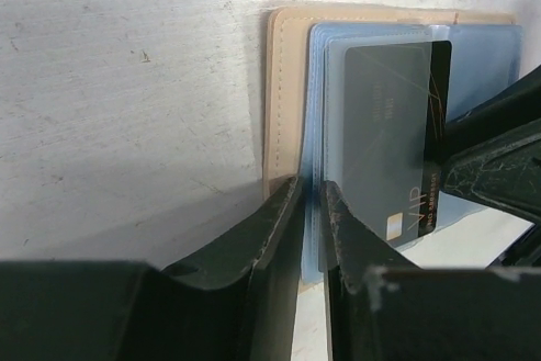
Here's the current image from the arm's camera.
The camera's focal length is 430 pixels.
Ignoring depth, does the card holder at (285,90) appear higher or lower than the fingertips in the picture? Higher.
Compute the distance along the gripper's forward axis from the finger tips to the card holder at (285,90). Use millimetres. 19 mm.
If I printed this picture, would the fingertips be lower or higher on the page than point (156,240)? Higher.
